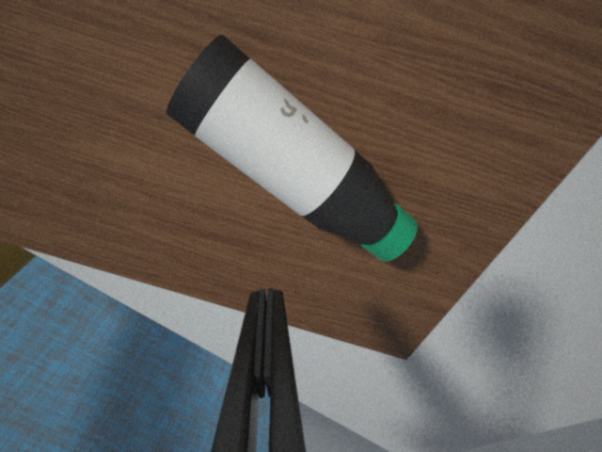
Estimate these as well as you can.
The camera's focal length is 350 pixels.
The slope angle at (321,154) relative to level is 49 deg.
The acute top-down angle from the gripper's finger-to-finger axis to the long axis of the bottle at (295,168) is 41 deg.
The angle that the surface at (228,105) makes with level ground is 24 deg.
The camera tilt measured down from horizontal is 52 deg.
